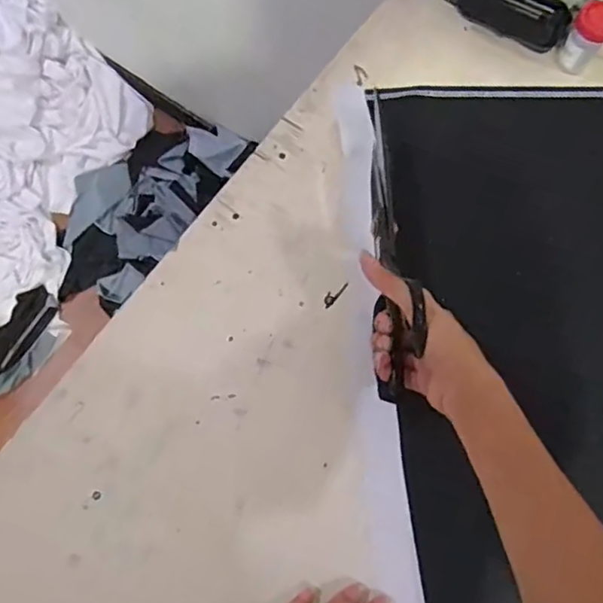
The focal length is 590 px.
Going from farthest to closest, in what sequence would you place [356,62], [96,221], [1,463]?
[96,221] → [356,62] → [1,463]

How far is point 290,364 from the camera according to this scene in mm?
534

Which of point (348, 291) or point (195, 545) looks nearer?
point (195, 545)

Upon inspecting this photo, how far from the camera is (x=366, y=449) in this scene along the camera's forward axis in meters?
0.518

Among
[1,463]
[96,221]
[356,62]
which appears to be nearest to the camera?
[1,463]

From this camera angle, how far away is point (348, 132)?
1.965 ft

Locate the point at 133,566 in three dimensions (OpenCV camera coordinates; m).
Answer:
(-0.134, 0.212, 0.486)

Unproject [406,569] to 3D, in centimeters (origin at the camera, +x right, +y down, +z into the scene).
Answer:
(8.8, 22.1, 49.5)

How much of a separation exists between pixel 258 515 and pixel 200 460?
0.067 metres

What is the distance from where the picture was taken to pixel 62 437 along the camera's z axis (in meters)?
0.500

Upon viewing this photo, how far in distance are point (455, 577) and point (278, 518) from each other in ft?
0.500

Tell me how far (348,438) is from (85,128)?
1248 mm

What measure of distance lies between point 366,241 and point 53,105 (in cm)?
119.9

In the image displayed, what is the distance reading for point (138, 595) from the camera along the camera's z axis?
481 mm

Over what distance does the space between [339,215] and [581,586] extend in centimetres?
36.4

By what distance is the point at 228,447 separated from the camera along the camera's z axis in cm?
51.3

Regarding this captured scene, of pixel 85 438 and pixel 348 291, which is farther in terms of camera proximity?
pixel 348 291

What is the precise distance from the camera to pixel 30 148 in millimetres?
1426

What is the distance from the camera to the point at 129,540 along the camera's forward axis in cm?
49.0

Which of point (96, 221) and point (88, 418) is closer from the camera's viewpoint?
point (88, 418)

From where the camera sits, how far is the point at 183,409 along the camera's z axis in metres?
0.517

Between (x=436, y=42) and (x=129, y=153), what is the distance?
1006 mm

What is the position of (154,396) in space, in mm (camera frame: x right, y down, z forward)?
(-126, 81, 518)
